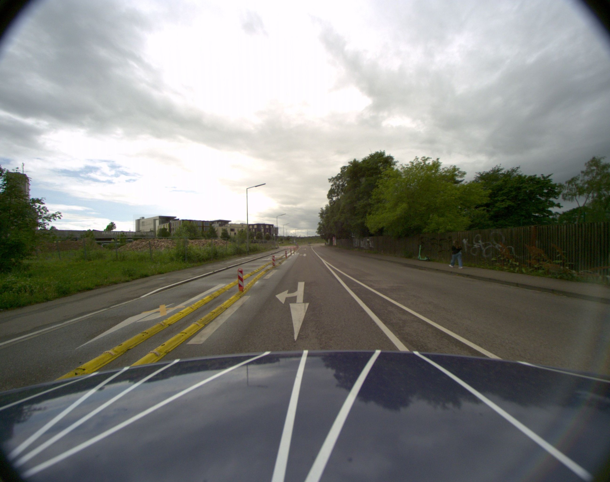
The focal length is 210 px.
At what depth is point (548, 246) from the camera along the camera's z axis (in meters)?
8.58

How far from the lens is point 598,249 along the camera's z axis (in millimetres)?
7214

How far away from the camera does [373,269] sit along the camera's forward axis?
41.8ft

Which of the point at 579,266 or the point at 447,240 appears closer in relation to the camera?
the point at 579,266

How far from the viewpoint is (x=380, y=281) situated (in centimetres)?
885

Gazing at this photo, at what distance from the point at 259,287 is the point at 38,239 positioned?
497 inches

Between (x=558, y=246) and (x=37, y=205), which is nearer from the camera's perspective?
(x=558, y=246)

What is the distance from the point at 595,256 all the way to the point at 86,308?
15900 mm

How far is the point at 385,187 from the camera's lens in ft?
64.9

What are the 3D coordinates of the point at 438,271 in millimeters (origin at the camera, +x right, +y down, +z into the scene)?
(7043, 1500, 11406)

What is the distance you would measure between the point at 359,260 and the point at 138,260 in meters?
17.4

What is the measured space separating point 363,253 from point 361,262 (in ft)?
29.4

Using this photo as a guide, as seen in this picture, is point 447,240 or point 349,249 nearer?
point 447,240

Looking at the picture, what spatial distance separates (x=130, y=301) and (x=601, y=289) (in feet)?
48.4

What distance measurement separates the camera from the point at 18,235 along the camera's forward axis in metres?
9.78

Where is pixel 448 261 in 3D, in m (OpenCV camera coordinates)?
(9.33, 1.17, 14.07)

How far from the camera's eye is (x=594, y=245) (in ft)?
24.0

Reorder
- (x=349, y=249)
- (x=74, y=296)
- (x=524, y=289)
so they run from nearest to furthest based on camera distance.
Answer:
1. (x=74, y=296)
2. (x=524, y=289)
3. (x=349, y=249)

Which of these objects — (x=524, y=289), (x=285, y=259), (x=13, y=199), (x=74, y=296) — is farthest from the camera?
(x=285, y=259)

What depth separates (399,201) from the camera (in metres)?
16.7

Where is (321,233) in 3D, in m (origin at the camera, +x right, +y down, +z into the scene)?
(5.16, -3.15, 70.89)

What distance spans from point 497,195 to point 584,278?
186 ft

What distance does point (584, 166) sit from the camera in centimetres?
4706
